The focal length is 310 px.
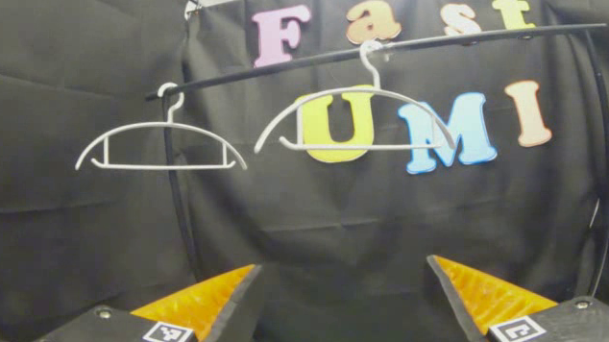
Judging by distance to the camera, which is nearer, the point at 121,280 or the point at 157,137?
the point at 121,280

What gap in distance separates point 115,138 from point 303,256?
0.810 metres

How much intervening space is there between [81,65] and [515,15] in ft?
5.463

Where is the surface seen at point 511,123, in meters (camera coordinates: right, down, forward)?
(0.739, -0.162, 0.910)

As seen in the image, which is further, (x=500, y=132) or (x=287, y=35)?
(x=287, y=35)

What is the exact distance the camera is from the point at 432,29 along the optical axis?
1023 mm

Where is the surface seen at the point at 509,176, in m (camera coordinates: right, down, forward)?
(0.711, 0.055, 0.912)

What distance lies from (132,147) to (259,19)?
2.912ft

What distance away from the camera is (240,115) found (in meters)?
1.242

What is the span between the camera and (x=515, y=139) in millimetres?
904

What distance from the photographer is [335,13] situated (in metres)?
1.212

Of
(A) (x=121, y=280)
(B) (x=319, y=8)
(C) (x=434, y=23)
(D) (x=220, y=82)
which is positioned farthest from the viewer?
(B) (x=319, y=8)

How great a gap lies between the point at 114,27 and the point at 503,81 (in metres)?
1.516

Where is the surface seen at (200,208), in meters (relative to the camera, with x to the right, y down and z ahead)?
(-0.417, 0.185, 1.185)

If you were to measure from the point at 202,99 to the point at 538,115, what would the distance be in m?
1.358

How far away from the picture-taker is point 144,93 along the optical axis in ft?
3.485

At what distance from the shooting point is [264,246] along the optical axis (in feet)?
3.742

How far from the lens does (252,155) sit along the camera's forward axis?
116.5cm

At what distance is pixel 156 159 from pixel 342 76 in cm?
82.0

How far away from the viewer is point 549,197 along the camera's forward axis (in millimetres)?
856

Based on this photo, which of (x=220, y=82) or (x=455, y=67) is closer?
(x=220, y=82)

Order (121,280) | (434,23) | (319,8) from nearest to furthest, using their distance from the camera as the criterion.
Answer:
(121,280) < (434,23) < (319,8)

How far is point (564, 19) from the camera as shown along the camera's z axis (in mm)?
786
